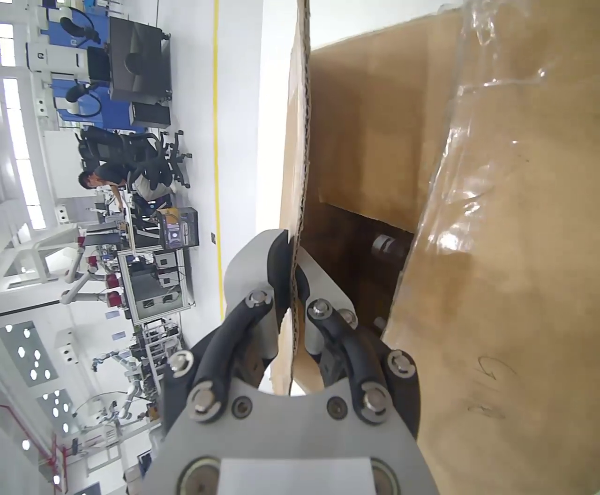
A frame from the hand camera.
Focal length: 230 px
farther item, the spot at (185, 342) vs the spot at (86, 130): the spot at (185, 342)
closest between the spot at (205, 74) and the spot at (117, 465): the spot at (205, 74)
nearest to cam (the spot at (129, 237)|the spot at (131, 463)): the spot at (129, 237)
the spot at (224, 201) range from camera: 2.1 m
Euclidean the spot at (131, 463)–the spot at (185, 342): 2.8 m
